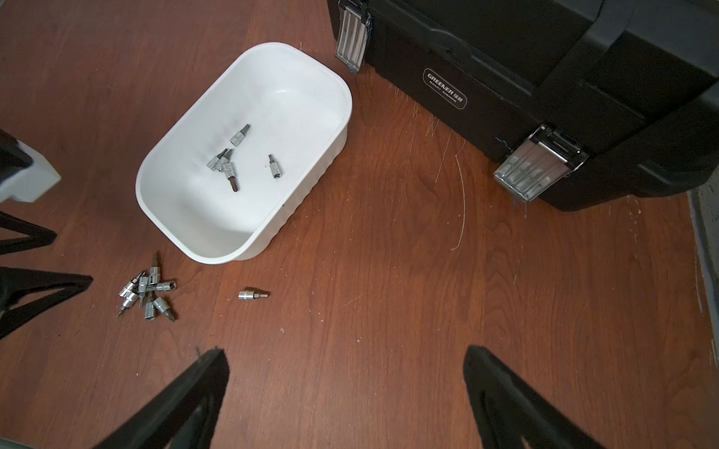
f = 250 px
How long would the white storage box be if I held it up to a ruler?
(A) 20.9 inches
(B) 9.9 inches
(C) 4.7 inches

(B)

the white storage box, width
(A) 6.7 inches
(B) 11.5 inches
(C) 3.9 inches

(A)

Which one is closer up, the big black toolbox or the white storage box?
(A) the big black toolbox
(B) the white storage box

(A)

